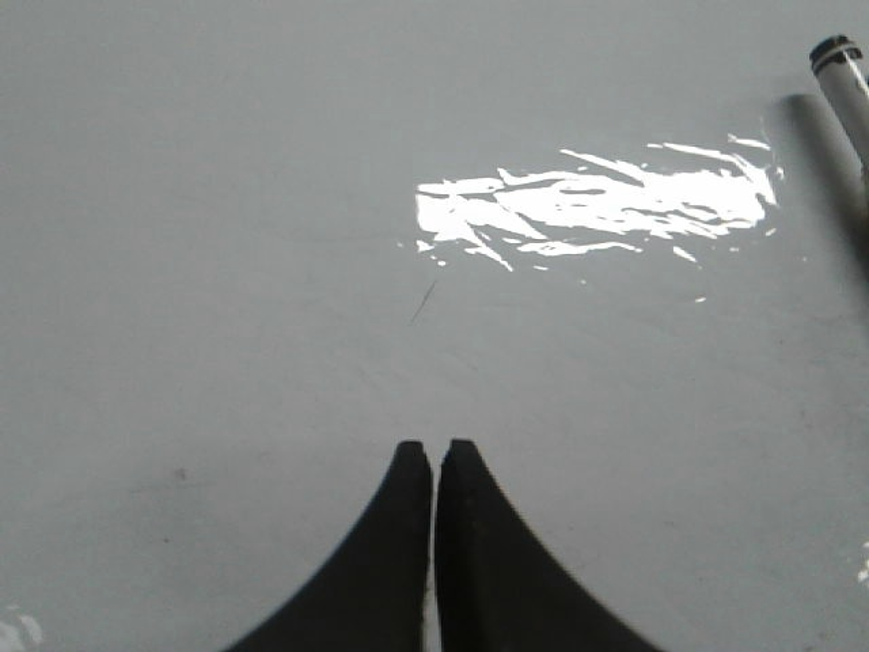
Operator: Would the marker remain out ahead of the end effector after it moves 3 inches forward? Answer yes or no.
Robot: Yes.
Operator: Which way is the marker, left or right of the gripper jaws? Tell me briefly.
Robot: The side of the gripper that the marker is on is the right.
